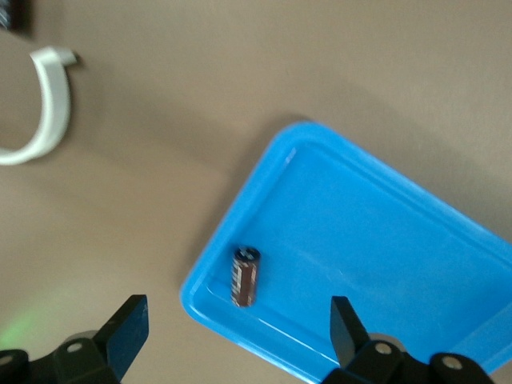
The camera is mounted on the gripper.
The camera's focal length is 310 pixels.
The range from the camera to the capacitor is 330 mm.
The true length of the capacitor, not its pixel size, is 69 mm.
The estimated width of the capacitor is 28 mm.
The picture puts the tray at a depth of 315 mm.
